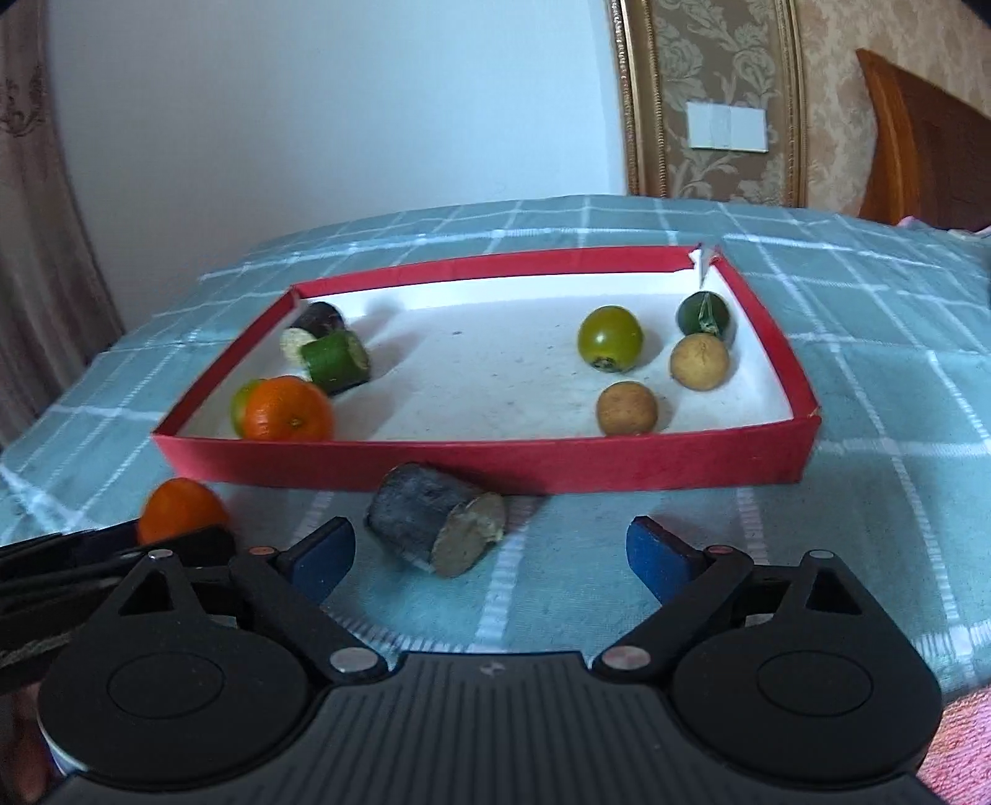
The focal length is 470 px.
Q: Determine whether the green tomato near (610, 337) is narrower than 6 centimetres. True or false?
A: True.
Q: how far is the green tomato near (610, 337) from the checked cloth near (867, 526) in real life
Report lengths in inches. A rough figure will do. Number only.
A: 6
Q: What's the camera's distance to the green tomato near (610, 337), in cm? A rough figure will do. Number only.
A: 22
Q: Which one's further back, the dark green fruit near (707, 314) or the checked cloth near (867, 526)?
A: dark green fruit
